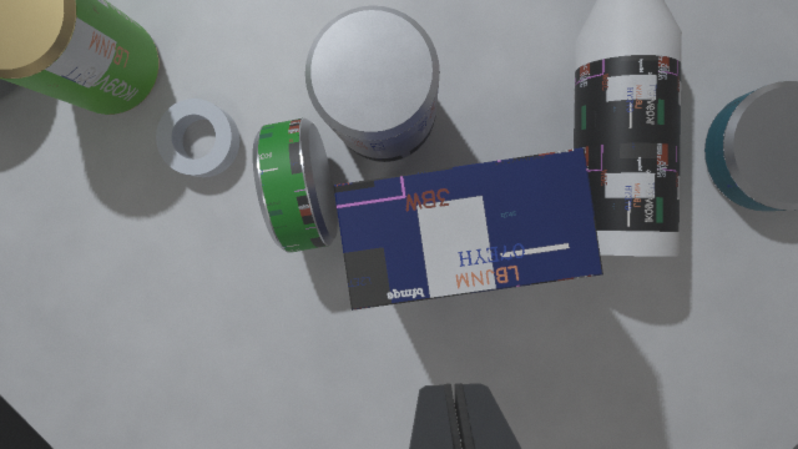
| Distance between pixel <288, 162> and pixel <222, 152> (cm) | 9.1 |
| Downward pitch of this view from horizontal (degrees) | 87 |
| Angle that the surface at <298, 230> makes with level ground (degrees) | 45 |
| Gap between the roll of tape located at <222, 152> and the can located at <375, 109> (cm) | 7.2 |
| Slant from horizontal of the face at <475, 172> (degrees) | 1 |
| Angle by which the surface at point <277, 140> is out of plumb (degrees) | 53 |
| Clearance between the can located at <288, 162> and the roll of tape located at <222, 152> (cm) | 3.1 |
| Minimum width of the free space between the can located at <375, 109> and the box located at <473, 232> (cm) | 2.7 |
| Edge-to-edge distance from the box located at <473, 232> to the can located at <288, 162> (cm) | 2.2 |
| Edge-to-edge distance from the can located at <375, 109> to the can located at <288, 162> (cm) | 1.0 |
